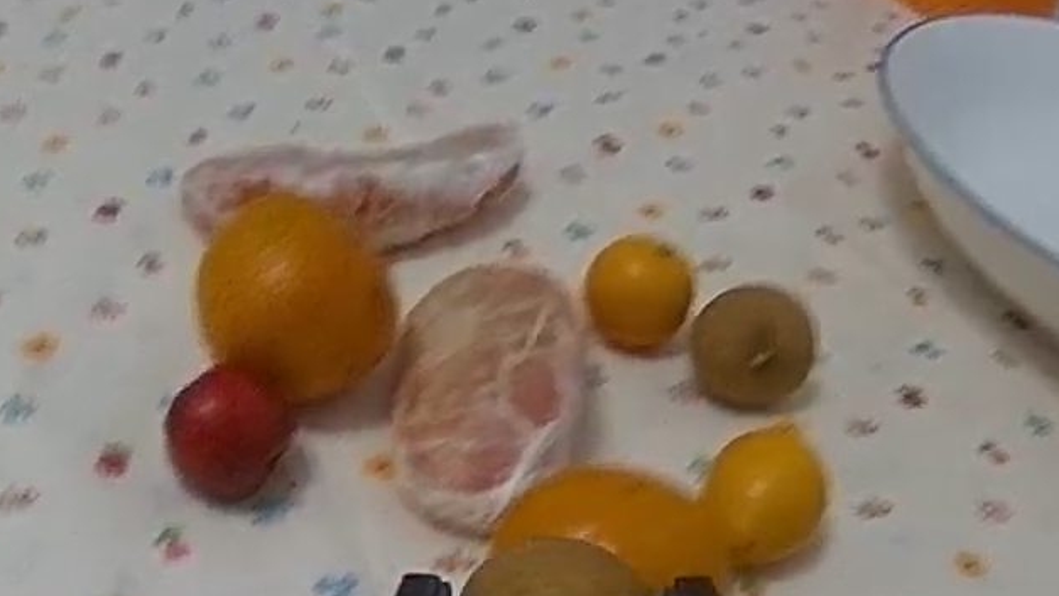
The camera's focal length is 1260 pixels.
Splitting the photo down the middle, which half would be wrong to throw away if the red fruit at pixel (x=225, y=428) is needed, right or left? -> Left.
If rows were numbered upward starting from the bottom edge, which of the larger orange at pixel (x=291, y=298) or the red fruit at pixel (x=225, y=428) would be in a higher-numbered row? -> The larger orange.
